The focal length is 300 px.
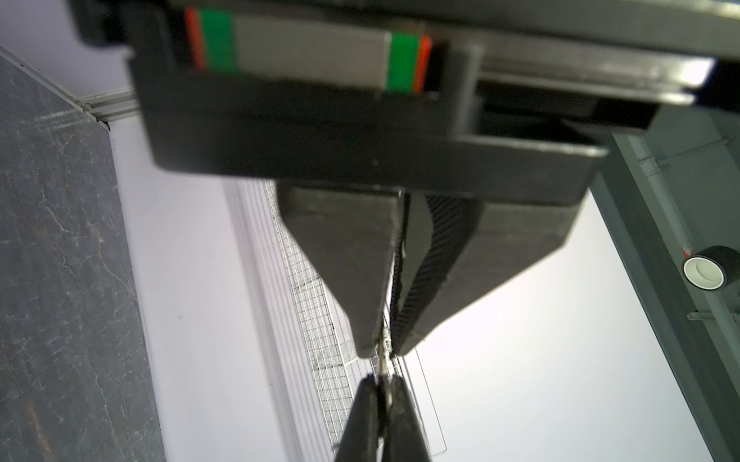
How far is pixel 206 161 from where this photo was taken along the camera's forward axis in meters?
0.044

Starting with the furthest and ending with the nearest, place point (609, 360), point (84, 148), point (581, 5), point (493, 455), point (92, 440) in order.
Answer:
point (609, 360) > point (493, 455) > point (84, 148) > point (92, 440) > point (581, 5)

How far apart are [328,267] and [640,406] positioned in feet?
2.715

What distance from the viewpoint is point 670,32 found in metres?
0.038

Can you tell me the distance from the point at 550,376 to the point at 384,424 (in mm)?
653

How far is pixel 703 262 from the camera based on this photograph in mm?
1398

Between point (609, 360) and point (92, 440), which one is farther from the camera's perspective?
point (609, 360)

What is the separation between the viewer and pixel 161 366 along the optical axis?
53.6 cm

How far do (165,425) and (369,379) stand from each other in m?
0.606

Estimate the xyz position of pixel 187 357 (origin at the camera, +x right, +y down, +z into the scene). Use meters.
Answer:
(-0.318, 0.206, 0.546)

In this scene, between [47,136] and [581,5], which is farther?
[47,136]

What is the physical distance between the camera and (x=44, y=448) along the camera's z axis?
32.5cm

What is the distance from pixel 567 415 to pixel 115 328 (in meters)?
0.780

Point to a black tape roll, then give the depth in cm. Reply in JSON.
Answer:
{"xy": [712, 267], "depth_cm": 136.8}

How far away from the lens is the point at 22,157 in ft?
1.271

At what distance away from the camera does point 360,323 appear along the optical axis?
7.7 centimetres

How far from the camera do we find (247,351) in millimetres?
565

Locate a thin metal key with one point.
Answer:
(384, 364)

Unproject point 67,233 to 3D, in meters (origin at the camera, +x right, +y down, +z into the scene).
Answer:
(-0.408, 0.002, 0.422)
